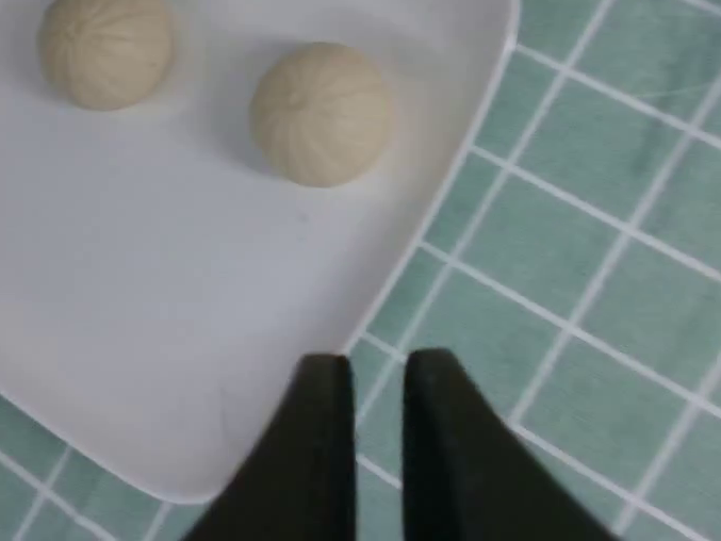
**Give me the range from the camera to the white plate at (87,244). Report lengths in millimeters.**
405 mm.

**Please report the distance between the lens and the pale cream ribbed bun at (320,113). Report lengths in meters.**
0.346 m.

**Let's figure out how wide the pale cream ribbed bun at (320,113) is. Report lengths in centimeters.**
5.4 cm.

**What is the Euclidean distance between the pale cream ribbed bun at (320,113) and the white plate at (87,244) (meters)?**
0.125 m.

